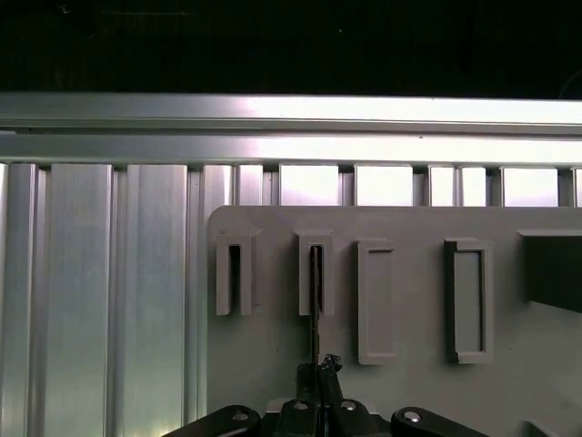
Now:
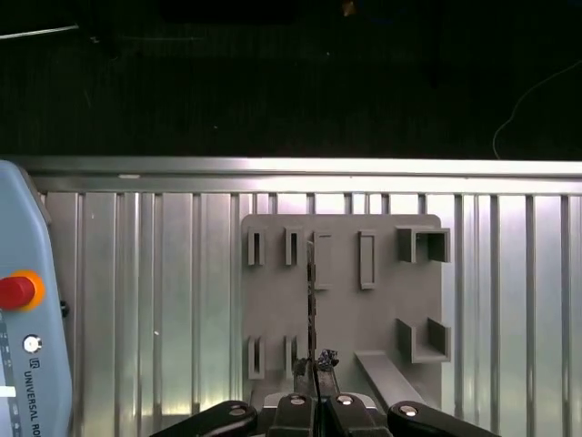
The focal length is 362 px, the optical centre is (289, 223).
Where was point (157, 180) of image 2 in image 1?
[44, 140]
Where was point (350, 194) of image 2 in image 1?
[424, 167]
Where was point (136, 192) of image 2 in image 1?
[2, 162]
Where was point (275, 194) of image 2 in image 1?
[277, 166]
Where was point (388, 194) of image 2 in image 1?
[499, 167]
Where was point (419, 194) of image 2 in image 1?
[560, 168]
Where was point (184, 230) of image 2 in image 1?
[93, 238]
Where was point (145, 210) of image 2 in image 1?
[17, 198]
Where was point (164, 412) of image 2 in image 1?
out of view
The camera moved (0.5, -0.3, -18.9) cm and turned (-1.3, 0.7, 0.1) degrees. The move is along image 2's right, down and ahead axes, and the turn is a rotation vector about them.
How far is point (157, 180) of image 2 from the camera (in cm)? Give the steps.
Match in image 1: (44, 140)
Lens distortion: small
With the camera's turn undone = (44, 140) rotated by (1.3, -0.7, -0.1) degrees = (36, 131)
Shift in x = 36 - 157 = -121 px
Pixels from centre = 36 - 289 = -253 px
Depth = (focal length * move right - pixels from centre * move ahead) / shift = (362 * 0.5 - (-253) * (-18.9)) / (-121) = (181 - 4781.7) / (-121) = -4600.7 / (-121) = 38.0 cm
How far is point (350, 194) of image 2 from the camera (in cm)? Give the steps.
Match in image 1: (424, 167)
Lens distortion: small
With the camera's turn undone = (424, 167) rotated by (1.3, -0.7, -0.1) degrees = (419, 159)
Shift in x = 419 - 350 = 69 px
Pixels from centre = 419 - 289 = 130 px
Depth = (focal length * move right - pixels from centre * move ahead) / shift = (362 * 0.5 - 130 * (-18.9)) / 69 = (181 - (-2457)) / 69 = 2638 / 69 = 38.2 cm
